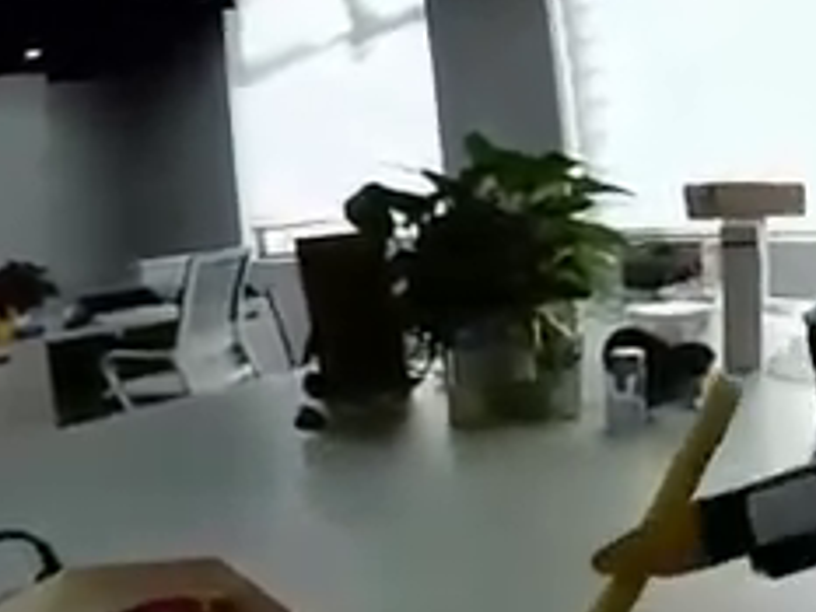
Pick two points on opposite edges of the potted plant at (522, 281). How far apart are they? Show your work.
Physical span ≈ 33.7 cm
Endpoints: (462, 164), (580, 391)
Apparent span = sqrt((580 - 462)^2 + (391 - 164)^2) = 256 px
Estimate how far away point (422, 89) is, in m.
3.085
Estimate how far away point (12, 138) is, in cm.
449.0
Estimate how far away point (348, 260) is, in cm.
111.1
